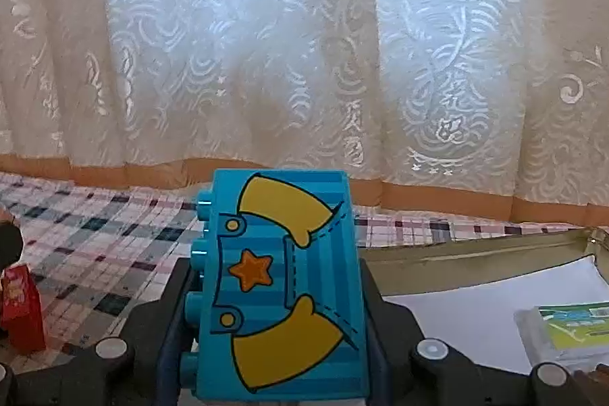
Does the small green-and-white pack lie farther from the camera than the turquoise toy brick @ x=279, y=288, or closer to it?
farther
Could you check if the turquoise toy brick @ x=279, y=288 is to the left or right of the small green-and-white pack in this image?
left
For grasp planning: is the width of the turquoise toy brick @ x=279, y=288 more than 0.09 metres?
no
